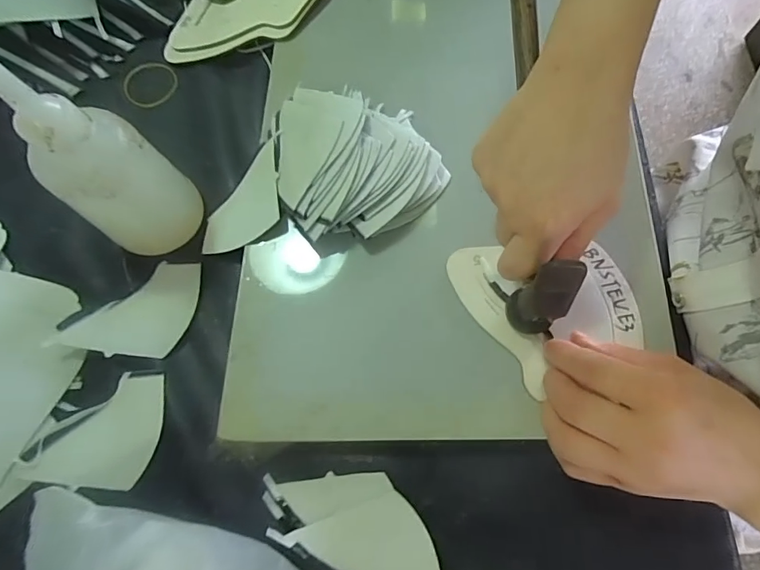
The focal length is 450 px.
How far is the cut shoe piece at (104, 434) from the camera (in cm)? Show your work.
Edge pixels: (37, 482), (162, 375)
Physical size ≈ 10.4 cm
Size in pixels = √((162 − 37)² + (482 − 375)²) = 165 px
Distance = focal length × physical size ÷ size in pixels = 450 × 10.4 ÷ 165 = 28.4 cm
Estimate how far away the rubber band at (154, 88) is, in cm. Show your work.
Edge pixels: (122, 85), (178, 85)
Physical size ≈ 4.7 cm
Size in pixels = 178 − 122 = 56 px
Distance = focal length × physical size ÷ size in pixels = 450 × 4.7 ÷ 56 = 37.8 cm
